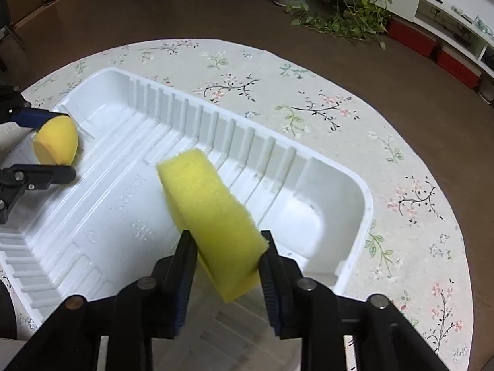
If this photo were printed on clear film and viewed from the front, would the egg sponge be on the right or left of the yellow rectangular foam block located at <208, 206>? left
For the egg sponge and the yellow rectangular foam block located at <208, 206> to be equally far from the camera by moving only the yellow rectangular foam block located at <208, 206>, should the yellow rectangular foam block located at <208, 206> go away from the camera or toward the camera? away from the camera
Suppose the egg sponge is rotated so it points at the yellow rectangular foam block located at <208, 206>. Does it then point left or right in the camera's view? right
